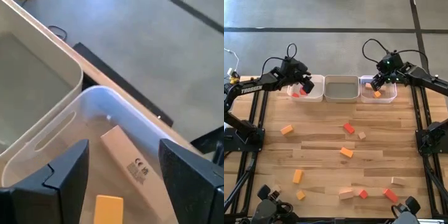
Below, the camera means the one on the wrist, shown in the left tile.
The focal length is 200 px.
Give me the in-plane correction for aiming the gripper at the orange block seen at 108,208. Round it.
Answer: Left by 1 centimetre / down by 12 centimetres.
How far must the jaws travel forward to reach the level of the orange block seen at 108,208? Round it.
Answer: Approximately 7 centimetres.
